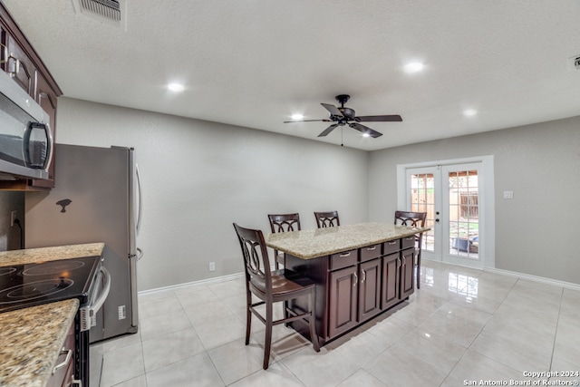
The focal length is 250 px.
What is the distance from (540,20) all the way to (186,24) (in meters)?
2.24

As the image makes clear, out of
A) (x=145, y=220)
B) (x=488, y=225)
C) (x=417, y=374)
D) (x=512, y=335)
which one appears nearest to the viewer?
(x=417, y=374)

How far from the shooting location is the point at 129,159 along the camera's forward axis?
89.6 inches

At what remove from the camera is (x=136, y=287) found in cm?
228

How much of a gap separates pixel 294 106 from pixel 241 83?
81 centimetres

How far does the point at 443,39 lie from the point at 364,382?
247 centimetres

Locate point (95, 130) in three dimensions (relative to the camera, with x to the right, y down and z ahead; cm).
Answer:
(-226, -73, 285)

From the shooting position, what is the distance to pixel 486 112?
3213 mm

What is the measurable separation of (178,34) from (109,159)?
1250 millimetres

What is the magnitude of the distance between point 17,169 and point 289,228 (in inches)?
110

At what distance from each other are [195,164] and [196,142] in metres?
0.31

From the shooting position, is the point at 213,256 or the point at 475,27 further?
the point at 213,256

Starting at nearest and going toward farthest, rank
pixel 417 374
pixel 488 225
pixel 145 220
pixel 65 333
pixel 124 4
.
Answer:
pixel 65 333, pixel 124 4, pixel 417 374, pixel 145 220, pixel 488 225

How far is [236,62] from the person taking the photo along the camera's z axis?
2.05m

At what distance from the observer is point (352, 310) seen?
2219mm

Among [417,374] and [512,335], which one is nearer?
[417,374]

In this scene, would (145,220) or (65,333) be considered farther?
(145,220)

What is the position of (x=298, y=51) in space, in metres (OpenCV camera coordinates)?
(0.07, -1.10, 1.89)

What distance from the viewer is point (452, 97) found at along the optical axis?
273 cm

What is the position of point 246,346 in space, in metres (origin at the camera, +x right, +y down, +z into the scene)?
(-0.38, 1.32, 2.11)

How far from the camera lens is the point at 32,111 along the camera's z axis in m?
1.29

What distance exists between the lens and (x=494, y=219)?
4.07m

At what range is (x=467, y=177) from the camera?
4418 millimetres
